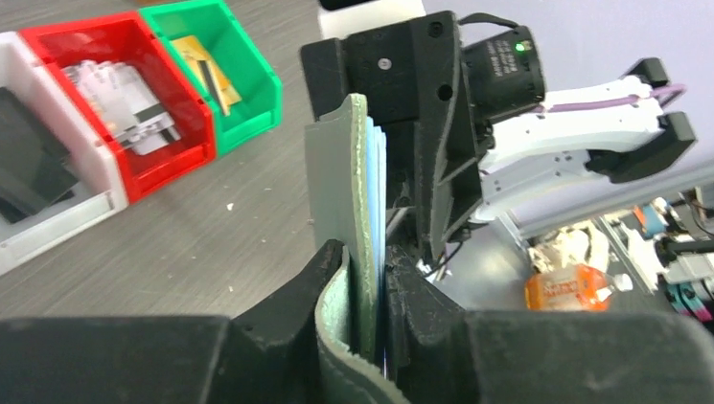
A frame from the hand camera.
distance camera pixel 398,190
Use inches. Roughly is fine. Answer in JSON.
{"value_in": 9}
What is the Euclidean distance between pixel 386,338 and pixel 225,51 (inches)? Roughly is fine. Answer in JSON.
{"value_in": 22}
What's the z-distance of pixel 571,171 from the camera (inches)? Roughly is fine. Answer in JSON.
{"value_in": 19}
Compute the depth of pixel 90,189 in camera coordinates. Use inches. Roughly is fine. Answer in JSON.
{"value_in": 17}
